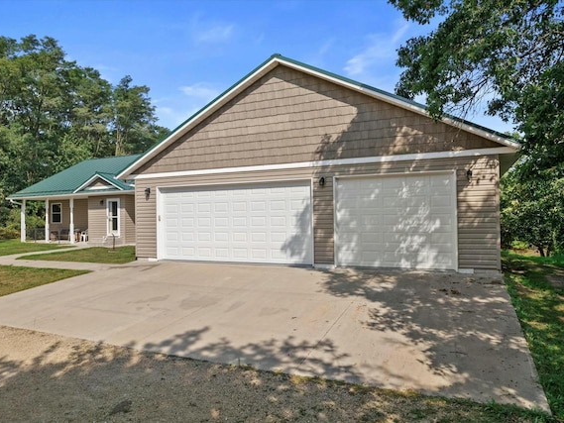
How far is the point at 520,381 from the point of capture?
11.0 feet

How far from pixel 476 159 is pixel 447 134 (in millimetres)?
825

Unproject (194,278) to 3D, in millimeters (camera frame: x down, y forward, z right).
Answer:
(1581, 8400, -2050)

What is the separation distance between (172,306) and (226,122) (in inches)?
228

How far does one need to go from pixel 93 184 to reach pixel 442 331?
16.5 metres

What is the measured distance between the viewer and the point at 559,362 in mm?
3831

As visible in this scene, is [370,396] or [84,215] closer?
[370,396]

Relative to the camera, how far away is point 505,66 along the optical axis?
599 cm

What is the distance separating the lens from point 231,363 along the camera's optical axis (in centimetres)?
393

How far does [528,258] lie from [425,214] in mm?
6427

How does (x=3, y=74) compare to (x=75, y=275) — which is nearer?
(x=75, y=275)

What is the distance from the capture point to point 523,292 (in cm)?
673

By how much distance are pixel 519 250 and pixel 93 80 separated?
133 feet

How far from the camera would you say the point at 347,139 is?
8.97 metres

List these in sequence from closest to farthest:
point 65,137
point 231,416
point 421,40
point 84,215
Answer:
1. point 231,416
2. point 421,40
3. point 84,215
4. point 65,137

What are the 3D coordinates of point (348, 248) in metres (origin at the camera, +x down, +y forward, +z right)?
(0.91, 9.01, 1.64)

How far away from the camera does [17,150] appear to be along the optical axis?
26804mm

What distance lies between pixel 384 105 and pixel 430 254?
3.64 metres

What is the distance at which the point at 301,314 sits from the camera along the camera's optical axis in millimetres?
5564

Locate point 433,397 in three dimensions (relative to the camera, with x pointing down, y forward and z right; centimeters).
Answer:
(158, 311, 129)

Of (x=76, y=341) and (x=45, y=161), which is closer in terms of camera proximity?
(x=76, y=341)

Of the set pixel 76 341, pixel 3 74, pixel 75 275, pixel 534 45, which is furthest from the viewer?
pixel 3 74

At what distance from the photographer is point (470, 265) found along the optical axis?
316 inches
